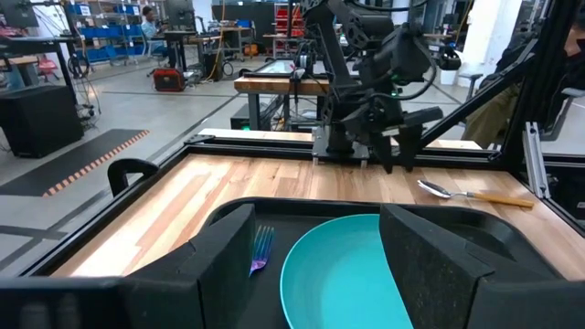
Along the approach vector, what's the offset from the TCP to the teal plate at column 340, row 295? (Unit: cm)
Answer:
17 centimetres
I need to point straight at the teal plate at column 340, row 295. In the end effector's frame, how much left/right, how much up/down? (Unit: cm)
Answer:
4 centimetres right, 20 centimetres down
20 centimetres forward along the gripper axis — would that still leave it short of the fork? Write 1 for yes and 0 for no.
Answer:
1
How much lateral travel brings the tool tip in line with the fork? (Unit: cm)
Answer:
5 centimetres left
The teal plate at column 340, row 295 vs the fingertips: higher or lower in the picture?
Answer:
lower
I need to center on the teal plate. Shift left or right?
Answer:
right
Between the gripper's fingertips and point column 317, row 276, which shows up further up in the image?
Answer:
the gripper's fingertips
